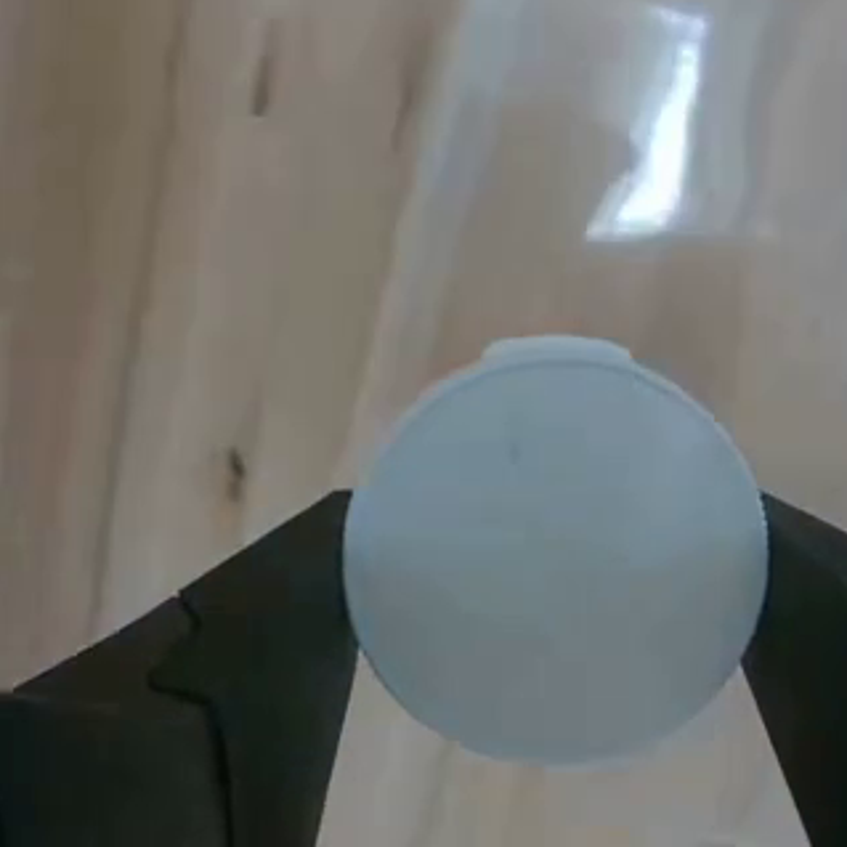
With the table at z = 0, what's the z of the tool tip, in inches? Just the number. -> 2.6
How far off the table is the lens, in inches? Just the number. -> 6.6
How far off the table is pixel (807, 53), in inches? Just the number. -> 0.0
